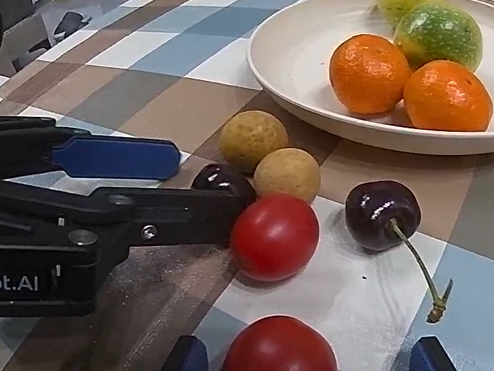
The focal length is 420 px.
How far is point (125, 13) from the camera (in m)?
0.431
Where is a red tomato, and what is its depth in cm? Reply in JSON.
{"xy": [277, 366], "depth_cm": 11.2}
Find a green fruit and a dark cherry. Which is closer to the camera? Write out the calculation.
Green fruit: pixel (431, 32), depth ≈ 20.1 cm
Dark cherry: pixel (217, 176), depth ≈ 16.7 cm
Depths: 16.7 < 20.1
Answer: dark cherry
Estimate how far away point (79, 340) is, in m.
0.152
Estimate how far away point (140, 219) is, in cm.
12.8
